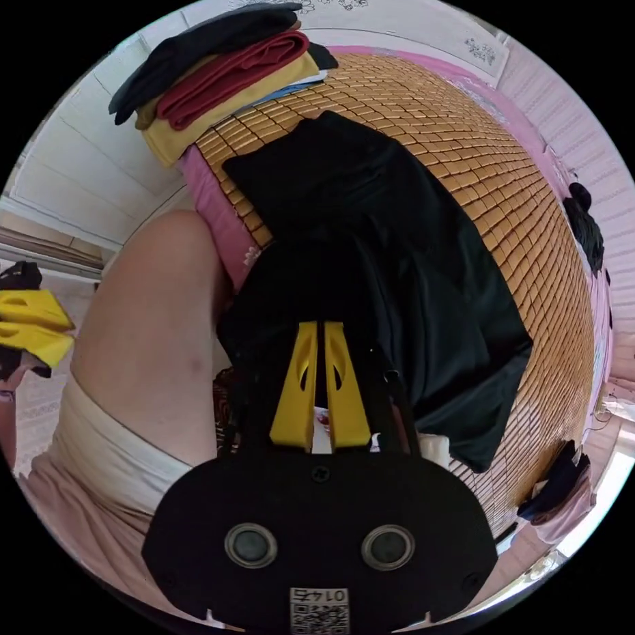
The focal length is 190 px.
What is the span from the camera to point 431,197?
0.584ft

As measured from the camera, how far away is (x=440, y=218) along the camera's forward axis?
17.7cm

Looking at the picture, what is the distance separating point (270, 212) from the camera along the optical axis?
0.192 meters

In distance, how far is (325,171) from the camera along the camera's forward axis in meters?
0.185

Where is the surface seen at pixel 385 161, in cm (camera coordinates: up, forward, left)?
(19.4, 18.3, -8.3)

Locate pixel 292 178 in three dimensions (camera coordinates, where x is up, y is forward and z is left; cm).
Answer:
(15.9, 18.6, 2.9)

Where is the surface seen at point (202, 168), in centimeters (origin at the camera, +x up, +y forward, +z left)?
(22.0, 20.3, 17.1)

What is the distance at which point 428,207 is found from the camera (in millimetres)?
178

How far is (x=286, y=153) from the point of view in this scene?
19.0 cm

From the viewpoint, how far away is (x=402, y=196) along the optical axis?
0.592ft

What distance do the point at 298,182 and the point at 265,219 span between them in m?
0.056

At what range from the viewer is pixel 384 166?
0.602 ft

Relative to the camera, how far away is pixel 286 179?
0.614 feet
